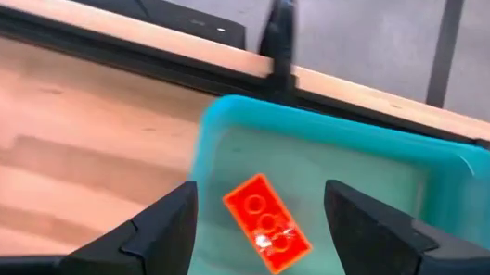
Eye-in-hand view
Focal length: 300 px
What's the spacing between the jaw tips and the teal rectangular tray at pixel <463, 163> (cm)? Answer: The teal rectangular tray at pixel <463, 163> is 17 cm away.
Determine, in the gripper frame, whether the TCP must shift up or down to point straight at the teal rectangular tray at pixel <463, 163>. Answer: For pointing at the teal rectangular tray at pixel <463, 163>, the required vertical shift in the tool frame is down.
